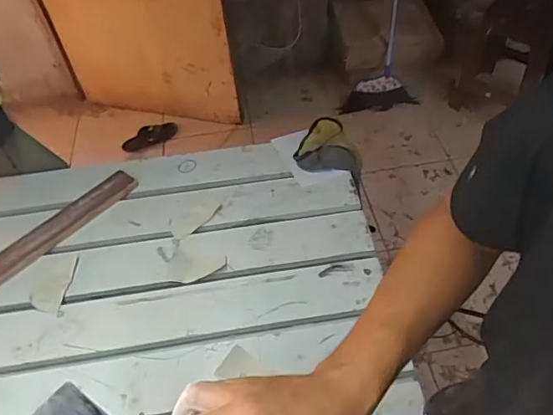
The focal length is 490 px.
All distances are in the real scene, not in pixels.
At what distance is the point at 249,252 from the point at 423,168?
134.7cm

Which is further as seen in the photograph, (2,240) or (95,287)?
(2,240)

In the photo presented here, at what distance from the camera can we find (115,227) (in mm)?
863

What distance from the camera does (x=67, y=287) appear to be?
79.5 centimetres

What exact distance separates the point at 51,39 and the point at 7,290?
161.2 centimetres

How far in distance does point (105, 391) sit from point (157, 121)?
1744mm

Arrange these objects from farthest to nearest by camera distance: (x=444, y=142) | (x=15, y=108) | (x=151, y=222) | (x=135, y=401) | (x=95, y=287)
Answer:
(x=15, y=108), (x=444, y=142), (x=151, y=222), (x=95, y=287), (x=135, y=401)

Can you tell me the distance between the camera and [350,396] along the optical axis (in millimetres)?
374

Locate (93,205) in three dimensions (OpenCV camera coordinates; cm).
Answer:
(-32.1, -0.4, 88.8)

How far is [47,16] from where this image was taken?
6.555 ft

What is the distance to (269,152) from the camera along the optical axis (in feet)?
3.18

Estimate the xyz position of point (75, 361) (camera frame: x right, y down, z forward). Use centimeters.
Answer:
(-28.2, 21.6, 71.3)

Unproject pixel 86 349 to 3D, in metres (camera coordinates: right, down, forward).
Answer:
(-0.272, 0.204, 0.727)

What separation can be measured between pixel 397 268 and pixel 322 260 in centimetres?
35.0

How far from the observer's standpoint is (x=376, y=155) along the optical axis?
203.8cm

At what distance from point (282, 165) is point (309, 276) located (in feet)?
0.83

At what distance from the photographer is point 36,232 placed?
0.86 meters

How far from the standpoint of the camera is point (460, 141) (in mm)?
2040

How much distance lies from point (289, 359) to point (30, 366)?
362mm

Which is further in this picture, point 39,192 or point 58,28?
point 58,28

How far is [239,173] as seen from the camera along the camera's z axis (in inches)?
36.91

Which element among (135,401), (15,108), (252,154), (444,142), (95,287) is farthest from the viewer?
(15,108)

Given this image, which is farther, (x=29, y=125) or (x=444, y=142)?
(x=29, y=125)
